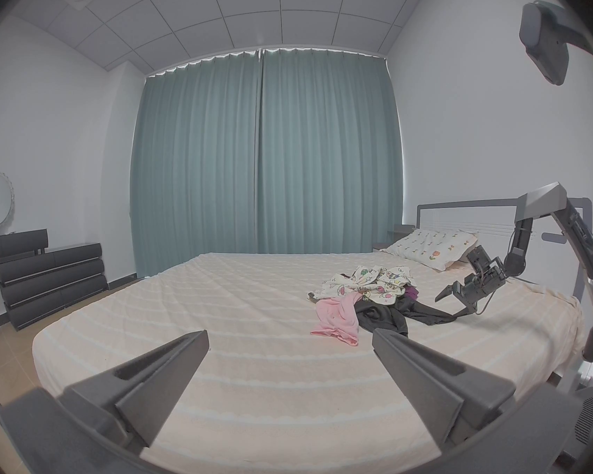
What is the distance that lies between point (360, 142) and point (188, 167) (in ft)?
6.327

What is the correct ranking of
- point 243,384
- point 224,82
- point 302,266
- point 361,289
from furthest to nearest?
1. point 224,82
2. point 302,266
3. point 361,289
4. point 243,384

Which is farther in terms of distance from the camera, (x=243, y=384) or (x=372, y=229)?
(x=372, y=229)

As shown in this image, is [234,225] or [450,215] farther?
[234,225]

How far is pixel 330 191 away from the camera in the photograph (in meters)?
1.857

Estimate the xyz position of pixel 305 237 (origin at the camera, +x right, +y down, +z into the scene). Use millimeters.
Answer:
(93, 1, 1889)

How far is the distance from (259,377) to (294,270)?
753 millimetres

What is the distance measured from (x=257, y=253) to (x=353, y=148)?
1530 millimetres

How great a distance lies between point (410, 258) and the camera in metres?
1.198

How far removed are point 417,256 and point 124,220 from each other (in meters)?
3.020

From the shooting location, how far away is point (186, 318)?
0.457 m

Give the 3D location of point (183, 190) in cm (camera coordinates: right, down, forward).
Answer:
(-125.7, -53.2, 179.3)

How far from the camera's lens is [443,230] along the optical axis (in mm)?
1226

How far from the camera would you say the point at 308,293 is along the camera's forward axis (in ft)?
2.087

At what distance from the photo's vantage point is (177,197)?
1.797 m

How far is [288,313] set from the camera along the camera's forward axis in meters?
0.537

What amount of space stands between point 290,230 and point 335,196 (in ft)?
1.945

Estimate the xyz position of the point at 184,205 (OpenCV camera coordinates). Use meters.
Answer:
(-1.244, -0.369, 1.808)

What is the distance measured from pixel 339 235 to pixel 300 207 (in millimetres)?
514

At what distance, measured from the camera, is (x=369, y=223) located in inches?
75.71

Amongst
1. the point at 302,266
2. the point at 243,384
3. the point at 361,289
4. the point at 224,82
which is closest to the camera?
the point at 243,384

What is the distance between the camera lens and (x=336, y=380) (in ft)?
0.915

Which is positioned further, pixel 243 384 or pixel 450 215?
pixel 450 215
